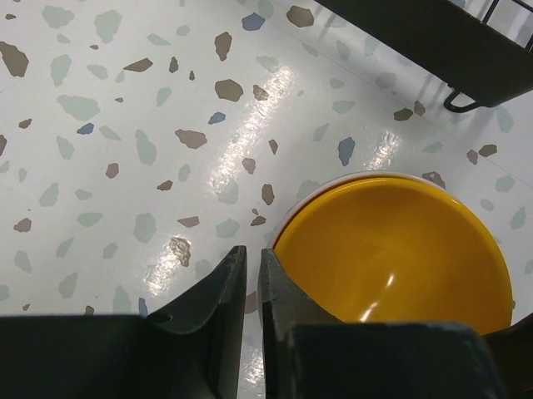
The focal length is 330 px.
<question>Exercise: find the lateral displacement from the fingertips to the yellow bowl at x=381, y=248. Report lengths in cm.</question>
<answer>right by 7.0 cm</answer>
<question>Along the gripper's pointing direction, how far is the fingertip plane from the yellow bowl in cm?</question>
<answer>approx. 2.0 cm</answer>
